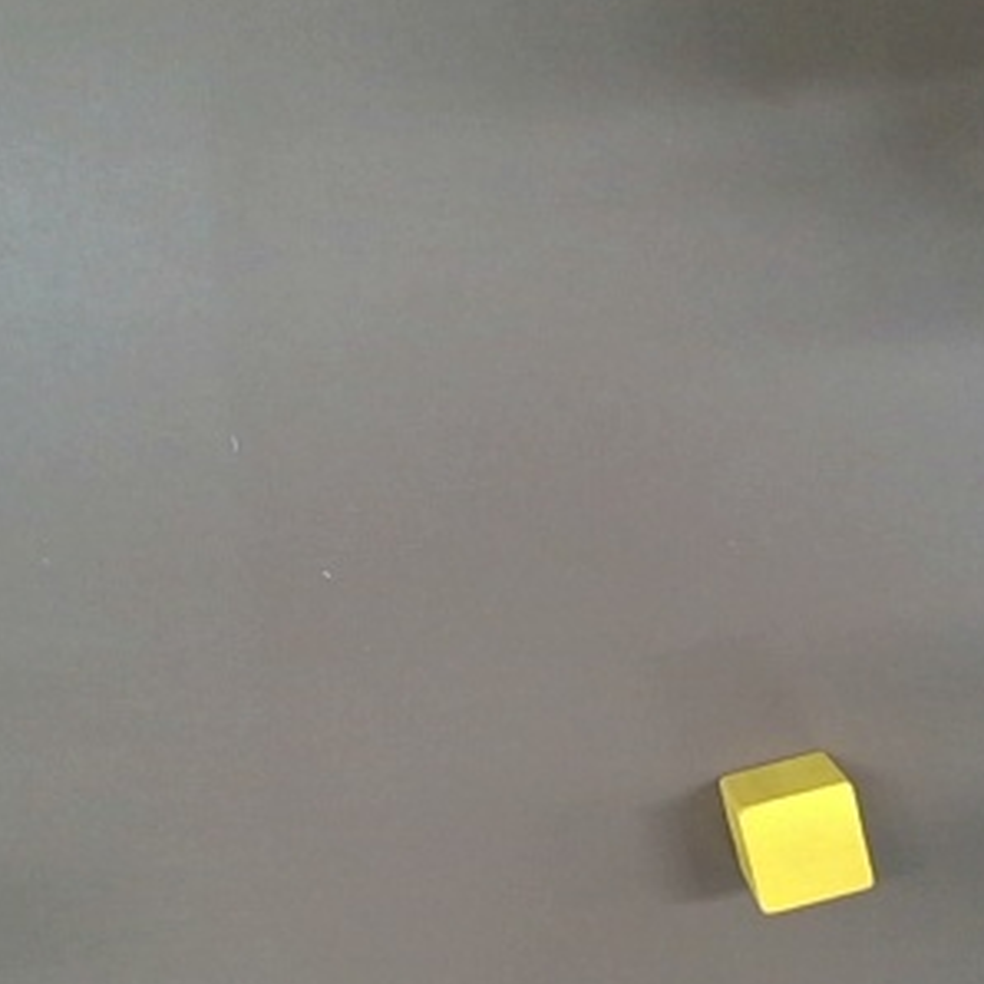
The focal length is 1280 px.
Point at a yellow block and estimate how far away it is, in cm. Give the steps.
Position in the image: (790, 813)
Edges: (779, 763), (814, 901)
Span in the image = √((814 - 779)² + (901 - 763)²) = 142 px
Physical span ≈ 6.0 cm
Depth = focal length × physical span / span in the image = 1280 × 6.0 / 142 = 54.1 cm
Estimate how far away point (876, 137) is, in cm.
51.3
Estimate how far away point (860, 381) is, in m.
0.534
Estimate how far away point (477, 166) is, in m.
0.516
